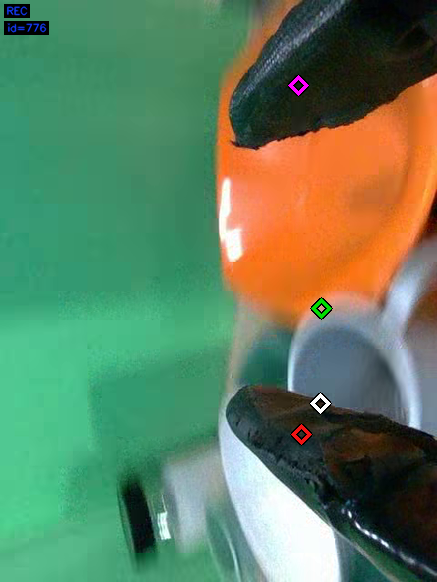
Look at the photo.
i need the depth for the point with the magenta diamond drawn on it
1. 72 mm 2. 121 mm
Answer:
1. 72 mm
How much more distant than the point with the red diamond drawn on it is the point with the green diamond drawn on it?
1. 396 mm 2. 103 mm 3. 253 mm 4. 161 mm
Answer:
2. 103 mm
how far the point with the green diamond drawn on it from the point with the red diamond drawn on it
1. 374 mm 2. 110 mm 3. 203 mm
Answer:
2. 110 mm
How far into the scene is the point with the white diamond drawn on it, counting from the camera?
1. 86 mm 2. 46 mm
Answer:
1. 86 mm
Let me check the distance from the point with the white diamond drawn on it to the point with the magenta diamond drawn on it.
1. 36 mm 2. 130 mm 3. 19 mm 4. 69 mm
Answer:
4. 69 mm
